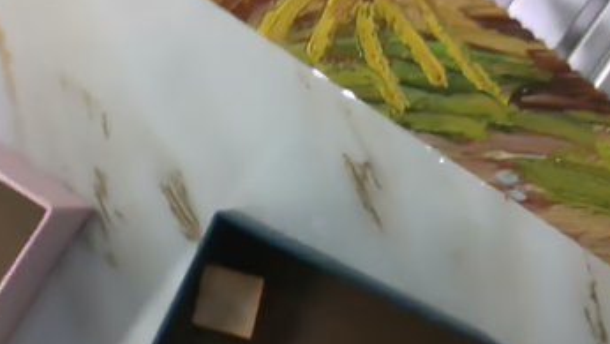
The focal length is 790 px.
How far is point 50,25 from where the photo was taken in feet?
1.377

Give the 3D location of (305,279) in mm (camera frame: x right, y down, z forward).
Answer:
(0, 56, 415)

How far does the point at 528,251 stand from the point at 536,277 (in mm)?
14

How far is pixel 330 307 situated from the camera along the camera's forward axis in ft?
1.363

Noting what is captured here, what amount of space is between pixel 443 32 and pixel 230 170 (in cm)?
13.1

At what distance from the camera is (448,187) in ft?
1.380

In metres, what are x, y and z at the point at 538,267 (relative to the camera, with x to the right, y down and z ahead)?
(0.118, 0.049, 0.420)

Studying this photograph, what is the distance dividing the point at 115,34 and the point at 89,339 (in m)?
0.164

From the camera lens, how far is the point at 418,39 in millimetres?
422

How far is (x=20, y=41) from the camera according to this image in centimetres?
41.9

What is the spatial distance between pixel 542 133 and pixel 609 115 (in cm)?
3.4

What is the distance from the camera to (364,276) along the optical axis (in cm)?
39.3

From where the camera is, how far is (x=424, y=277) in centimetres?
41.9

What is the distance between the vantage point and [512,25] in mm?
425

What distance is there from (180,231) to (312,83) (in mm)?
105

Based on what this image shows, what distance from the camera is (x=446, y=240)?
1.377ft

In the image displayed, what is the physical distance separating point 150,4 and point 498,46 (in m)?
0.182

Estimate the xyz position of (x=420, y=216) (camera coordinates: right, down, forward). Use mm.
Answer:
(59, 23, 420)
